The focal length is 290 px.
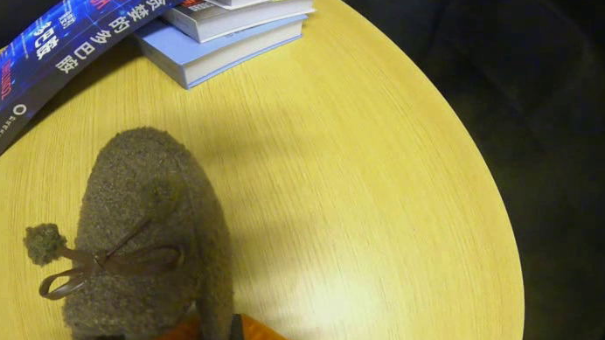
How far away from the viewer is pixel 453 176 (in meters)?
0.243

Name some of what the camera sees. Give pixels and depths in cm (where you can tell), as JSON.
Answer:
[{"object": "blue book", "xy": [68, 50], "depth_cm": 17.1}, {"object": "yellow wooden table", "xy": [374, 185], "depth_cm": 22.1}, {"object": "fuzzy brown shoe", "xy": [148, 228]}, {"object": "little ribbon bow", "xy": [100, 268]}]

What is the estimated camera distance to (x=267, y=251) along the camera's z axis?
183 millimetres

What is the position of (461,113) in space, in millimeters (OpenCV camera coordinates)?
(409, -172, 632)

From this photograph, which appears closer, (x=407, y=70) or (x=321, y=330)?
(x=321, y=330)

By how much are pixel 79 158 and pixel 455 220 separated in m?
0.329

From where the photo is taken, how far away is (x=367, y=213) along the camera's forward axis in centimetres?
20.9

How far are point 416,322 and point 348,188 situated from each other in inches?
5.13

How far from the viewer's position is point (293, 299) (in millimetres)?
171

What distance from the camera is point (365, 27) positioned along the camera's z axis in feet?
1.106

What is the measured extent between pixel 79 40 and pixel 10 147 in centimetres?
14.9

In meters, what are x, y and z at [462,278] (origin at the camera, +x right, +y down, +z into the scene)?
(0.144, 0.094, 0.200)

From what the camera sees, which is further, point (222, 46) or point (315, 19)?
point (315, 19)

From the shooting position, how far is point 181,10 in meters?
0.217

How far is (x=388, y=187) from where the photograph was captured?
0.223 metres

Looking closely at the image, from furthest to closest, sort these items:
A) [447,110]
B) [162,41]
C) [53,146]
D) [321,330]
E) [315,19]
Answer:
[315,19], [447,110], [162,41], [53,146], [321,330]

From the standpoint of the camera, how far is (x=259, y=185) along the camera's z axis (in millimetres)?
204

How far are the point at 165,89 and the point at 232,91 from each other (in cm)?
6.3
